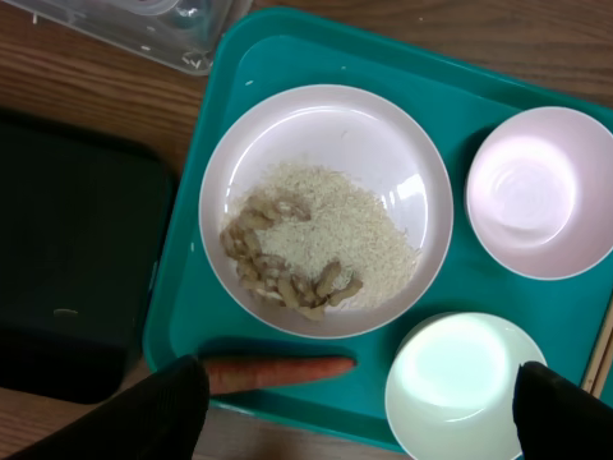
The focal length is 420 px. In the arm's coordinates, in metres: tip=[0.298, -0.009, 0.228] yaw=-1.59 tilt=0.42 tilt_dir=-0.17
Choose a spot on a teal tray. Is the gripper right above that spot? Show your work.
Teal tray: at (289, 50)
Where the gripper would land: (341, 263)
Offset right in the image ≈ -0.040 m
Offset up in the image ≈ 0.161 m
Image right, in the arm's axes = (cos(yaw), sin(yaw)) = (cos(-1.59), sin(-1.59)) = (-0.019, -1.000)
Image up, in the arm's axes = (-sin(yaw), cos(yaw)) = (1.000, -0.019)
Move = offset right · image right + offset up · image up = -0.040 · (-0.019, -1.000) + 0.161 · (1.000, -0.019) = (0.162, 0.037) m
New position = tip + move = (0.298, -0.009) + (0.162, 0.037) = (0.460, 0.028) m
Distance to move = √(0.162² + 0.037²) = 0.166 m
Lined up (within 0.02 m)? 0.166 ≥ 0.02, so no
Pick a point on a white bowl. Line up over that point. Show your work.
White bowl: at (549, 183)
Where the gripper would land: (341, 263)
Offset right in the image ≈ 0.164 m
Offset up in the image ≈ 0.063 m
Image right, in the arm's axes = (cos(yaw), sin(yaw)) = (cos(-1.59), sin(-1.59)) = (-0.019, -1.000)
Image up, in the arm's axes = (-sin(yaw), cos(yaw)) = (1.000, -0.019)
Move = offset right · image right + offset up · image up = 0.164 · (-0.019, -1.000) + 0.063 · (1.000, -0.019) = (0.060, -0.165) m
New position = tip + move = (0.298, -0.009) + (0.060, -0.165) = (0.358, -0.174) m
Distance to move = √(0.060² + (-0.165)²) = 0.176 m
Lined up before moving (within 0.02 m)? 0.176 ≥ 0.02, so no
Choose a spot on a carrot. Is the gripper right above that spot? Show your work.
Carrot: at (238, 375)
Where the gripper would land: (341, 263)
Offset right in the image ≈ -0.074 m
Offset up in the image ≈ -0.080 m
Image right, in the arm's axes = (cos(yaw), sin(yaw)) = (cos(-1.59), sin(-1.59)) = (-0.019, -1.000)
Image up, in the arm's axes = (-sin(yaw), cos(yaw)) = (1.000, -0.019)
Move = offset right · image right + offset up · image up = -0.074 · (-0.019, -1.000) + (-0.080) · (1.000, -0.019) = (-0.079, 0.076) m
New position = tip + move = (0.298, -0.009) + (-0.079, 0.076) = (0.219, 0.067) m
Distance to move = √((-0.079)² + 0.076²) = 0.110 m
Lined up (within 0.02 m)? 0.110 ≥ 0.02, so no
